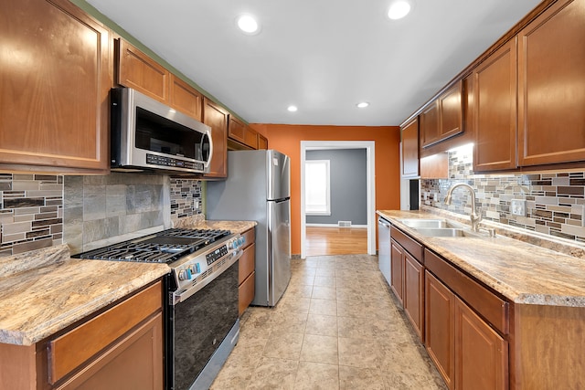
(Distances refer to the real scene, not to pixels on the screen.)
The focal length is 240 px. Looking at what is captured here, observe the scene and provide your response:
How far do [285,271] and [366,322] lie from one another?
42.2 inches

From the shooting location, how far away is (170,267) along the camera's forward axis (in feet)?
3.98

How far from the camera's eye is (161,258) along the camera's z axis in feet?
4.23

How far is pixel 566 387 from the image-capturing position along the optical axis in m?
0.92

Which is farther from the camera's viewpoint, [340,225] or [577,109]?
[340,225]

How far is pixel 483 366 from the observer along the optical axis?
108 cm

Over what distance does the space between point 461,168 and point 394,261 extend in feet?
3.88

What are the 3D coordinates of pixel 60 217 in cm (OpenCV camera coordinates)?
(-126, 12, 132)

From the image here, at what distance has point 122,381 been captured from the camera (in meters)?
0.97

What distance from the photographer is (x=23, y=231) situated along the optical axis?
1.16m

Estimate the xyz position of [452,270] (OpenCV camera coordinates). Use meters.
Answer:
(0.90, 0.43, 1.36)

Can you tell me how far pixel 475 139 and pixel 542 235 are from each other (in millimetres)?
746

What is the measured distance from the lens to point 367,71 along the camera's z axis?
2.25m

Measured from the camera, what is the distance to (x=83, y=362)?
0.82 meters

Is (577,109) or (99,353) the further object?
(577,109)

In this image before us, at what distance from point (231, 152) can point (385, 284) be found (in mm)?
2503

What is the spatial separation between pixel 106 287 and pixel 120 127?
79cm

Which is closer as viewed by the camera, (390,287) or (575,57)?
(575,57)

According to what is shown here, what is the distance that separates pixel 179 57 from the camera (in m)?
2.02

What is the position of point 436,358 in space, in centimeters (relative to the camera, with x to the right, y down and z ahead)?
(94, 106, 158)

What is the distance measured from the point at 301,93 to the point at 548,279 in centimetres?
254

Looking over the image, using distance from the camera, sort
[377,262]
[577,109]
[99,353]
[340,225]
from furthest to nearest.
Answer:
1. [340,225]
2. [377,262]
3. [577,109]
4. [99,353]

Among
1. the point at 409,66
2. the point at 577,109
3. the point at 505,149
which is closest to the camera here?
the point at 577,109
